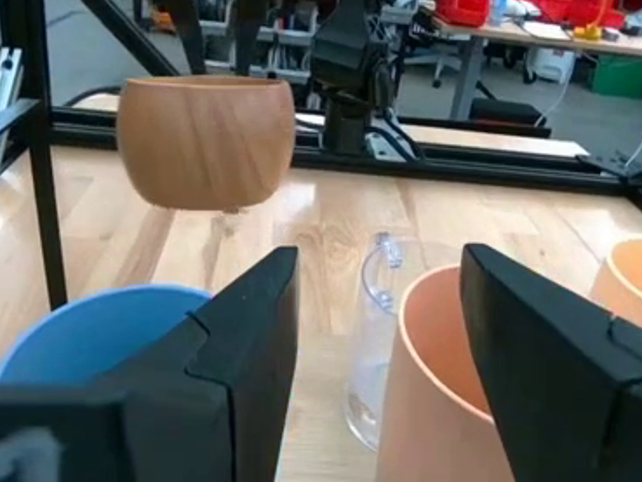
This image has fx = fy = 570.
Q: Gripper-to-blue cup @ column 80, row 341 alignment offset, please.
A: 9.4 cm left; 6.6 cm down
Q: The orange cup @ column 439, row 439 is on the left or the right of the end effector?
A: Right
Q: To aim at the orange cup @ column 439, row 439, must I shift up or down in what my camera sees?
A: Down
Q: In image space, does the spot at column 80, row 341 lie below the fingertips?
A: Yes
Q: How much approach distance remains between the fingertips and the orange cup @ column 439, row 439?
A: Approximately 2.0 cm
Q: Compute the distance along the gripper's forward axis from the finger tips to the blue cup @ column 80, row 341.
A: Approximately 6.3 cm
